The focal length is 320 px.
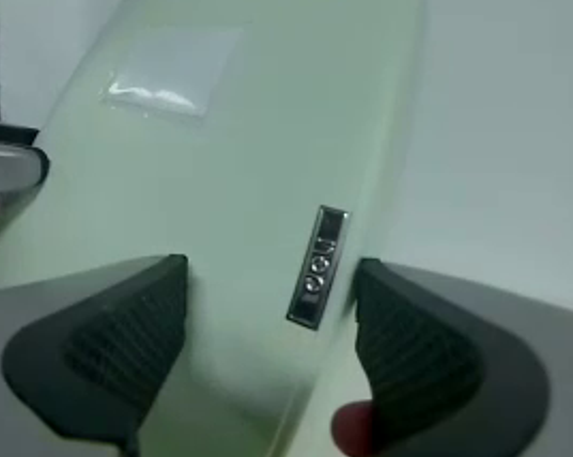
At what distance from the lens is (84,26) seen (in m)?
0.58

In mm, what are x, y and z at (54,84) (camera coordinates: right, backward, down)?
(-580, -634, -310)

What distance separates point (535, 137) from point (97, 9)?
82.1cm

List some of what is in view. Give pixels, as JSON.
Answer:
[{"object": "small strip", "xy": [319, 268]}]

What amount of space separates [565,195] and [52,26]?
100.5cm

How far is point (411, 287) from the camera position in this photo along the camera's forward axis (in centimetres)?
9.8

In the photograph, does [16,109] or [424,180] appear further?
[16,109]

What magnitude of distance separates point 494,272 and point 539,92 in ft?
0.65

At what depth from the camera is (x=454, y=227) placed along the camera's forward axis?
345 millimetres

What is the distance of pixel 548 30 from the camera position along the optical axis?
0.699 feet

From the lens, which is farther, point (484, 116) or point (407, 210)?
point (407, 210)

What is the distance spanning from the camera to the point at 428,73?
0.29m

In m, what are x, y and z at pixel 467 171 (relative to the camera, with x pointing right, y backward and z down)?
(0.188, -0.313, -0.048)

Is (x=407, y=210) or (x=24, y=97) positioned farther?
(x=24, y=97)

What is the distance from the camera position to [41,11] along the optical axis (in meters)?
0.53

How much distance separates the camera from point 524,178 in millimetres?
286

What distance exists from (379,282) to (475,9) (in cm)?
29.8

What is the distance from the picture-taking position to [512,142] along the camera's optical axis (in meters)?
0.28
